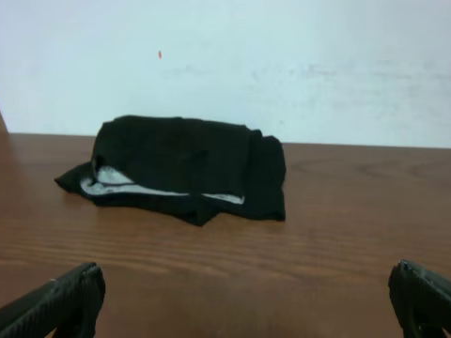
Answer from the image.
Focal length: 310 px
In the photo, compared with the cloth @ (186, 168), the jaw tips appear lower.
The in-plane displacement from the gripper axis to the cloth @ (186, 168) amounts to 93mm left and 126mm down.
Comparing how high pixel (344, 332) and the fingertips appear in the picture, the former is lower.
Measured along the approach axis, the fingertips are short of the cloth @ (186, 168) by 337mm.
